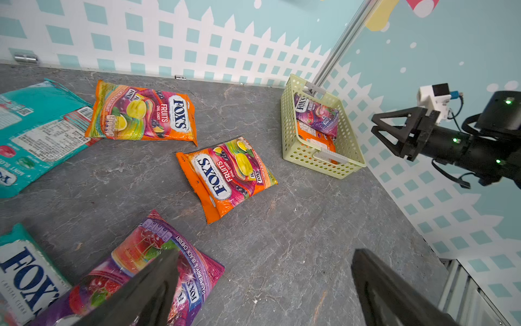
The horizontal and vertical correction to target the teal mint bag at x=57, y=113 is 0.317 m left and 0.019 m up.
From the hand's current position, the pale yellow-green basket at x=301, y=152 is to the right.
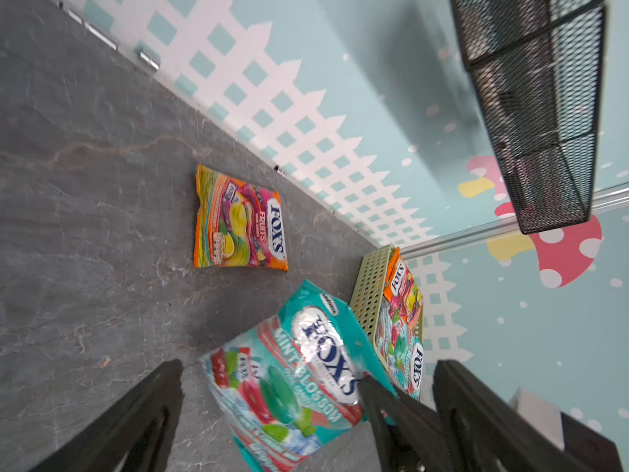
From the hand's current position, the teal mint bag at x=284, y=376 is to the left.
